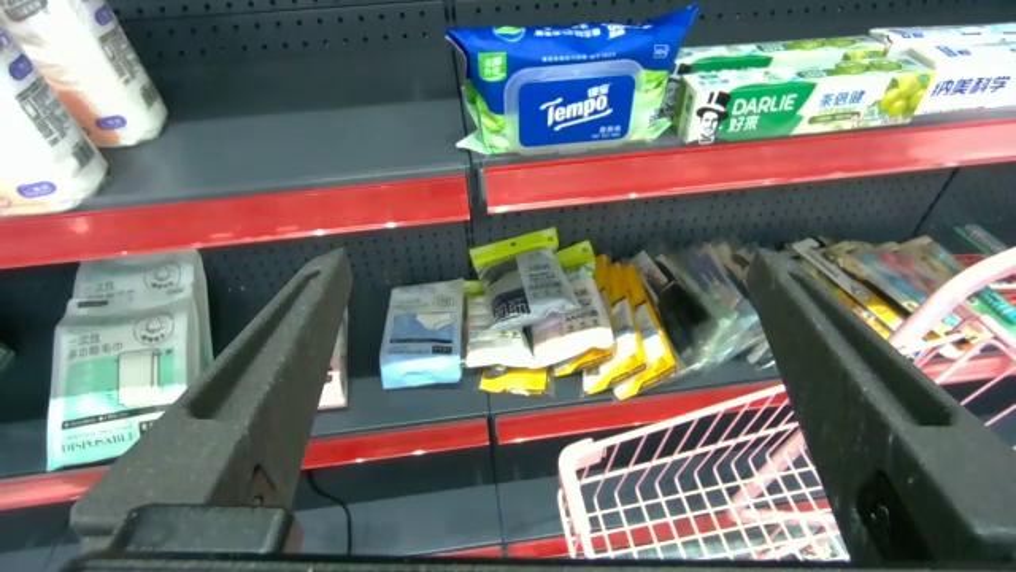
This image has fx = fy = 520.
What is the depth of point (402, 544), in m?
1.00
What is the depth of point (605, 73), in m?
0.41
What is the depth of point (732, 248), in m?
0.90
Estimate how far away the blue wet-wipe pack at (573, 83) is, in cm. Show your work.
Actual size ≈ 16.6 cm
Edge pixels: (464, 94), (668, 75)
Apparent size = sqrt((668 - 464)^2 + (94 - 75)^2) = 205 px
Depth = focal length * actual size / apparent size = 520 * 16.6 / 205 = 42.1 cm
